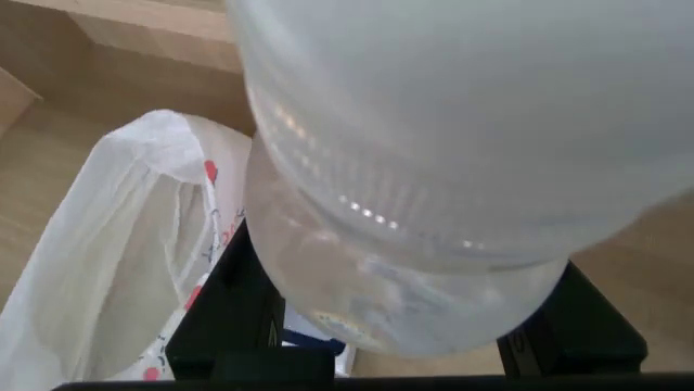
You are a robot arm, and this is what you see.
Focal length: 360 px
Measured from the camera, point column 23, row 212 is 53cm away.
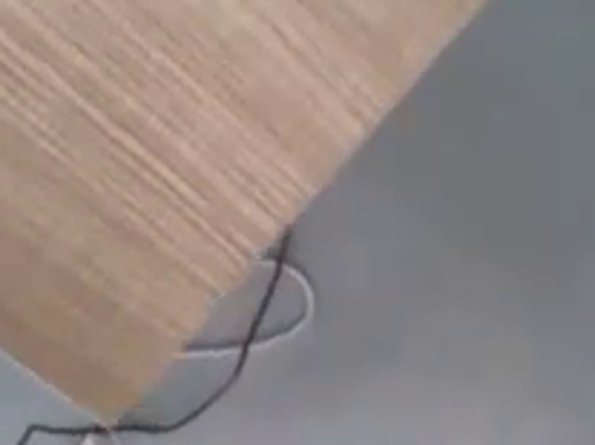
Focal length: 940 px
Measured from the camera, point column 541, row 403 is 127cm away.
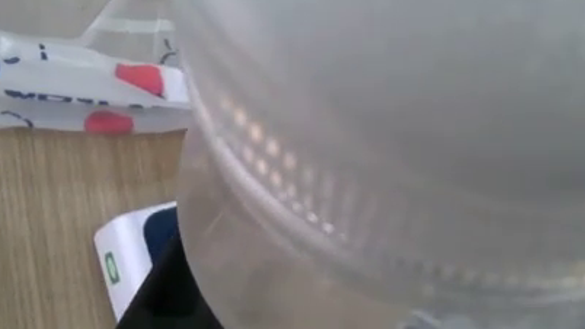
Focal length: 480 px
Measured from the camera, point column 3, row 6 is 30cm away.
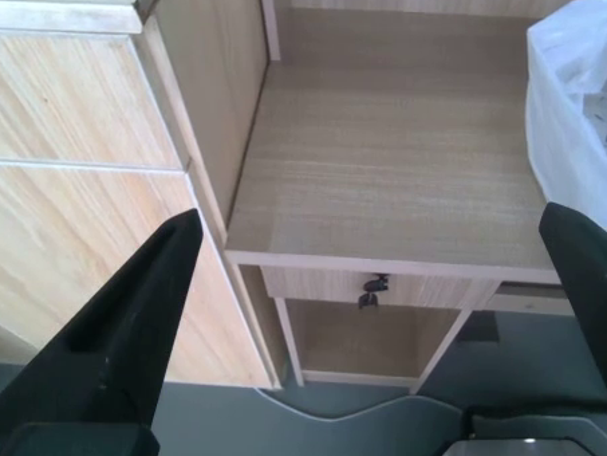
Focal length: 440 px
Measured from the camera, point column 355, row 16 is 72cm away.
